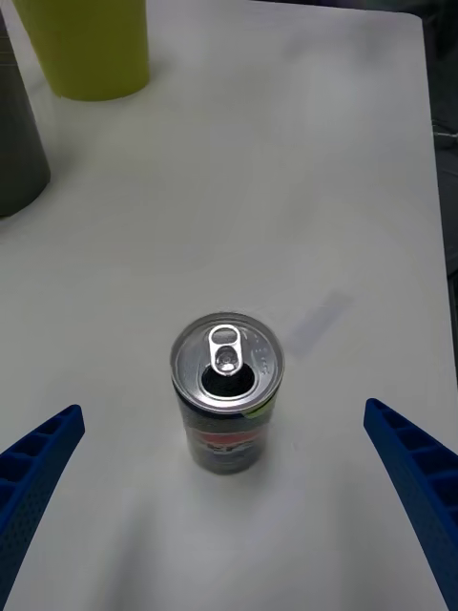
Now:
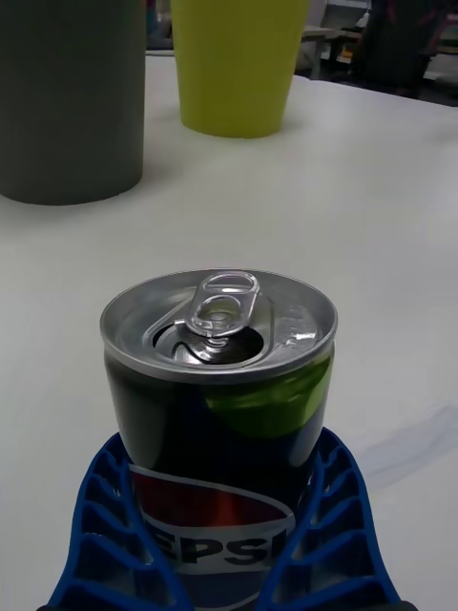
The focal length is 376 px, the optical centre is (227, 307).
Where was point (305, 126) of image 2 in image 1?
[172, 65]
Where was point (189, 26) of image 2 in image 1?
out of view
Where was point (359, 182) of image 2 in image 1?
[236, 121]
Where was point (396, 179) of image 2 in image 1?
[265, 108]
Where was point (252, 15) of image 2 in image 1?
out of view
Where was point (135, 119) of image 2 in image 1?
[26, 125]
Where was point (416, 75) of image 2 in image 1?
out of view
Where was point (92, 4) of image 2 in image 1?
out of view
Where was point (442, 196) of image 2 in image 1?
[304, 117]
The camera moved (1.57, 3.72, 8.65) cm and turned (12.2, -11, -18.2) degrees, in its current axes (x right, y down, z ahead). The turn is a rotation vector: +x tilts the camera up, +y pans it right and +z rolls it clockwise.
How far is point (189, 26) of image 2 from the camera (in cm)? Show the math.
Match in image 1: out of view, so can't triangulate
Depth: about 46.1 cm
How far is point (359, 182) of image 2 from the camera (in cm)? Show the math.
Match in image 1: (236, 121)
Lens distortion: small
Corrected for the turn = (236, 121) rotated by (-12.2, 11, 18.2) degrees = (349, 229)
Parallax in y = 229 - 182 = 47 px
Pixels from centre = 229 - 307 = -78 px
Depth = (focal length * move down - pixels from centre * move ahead) / parallax = (376 * 3.72 - (-78) * 8.65) / 47 = (1398.72 - (-674.7)) / 47 = 2073.42 / 47 = 44.1 cm
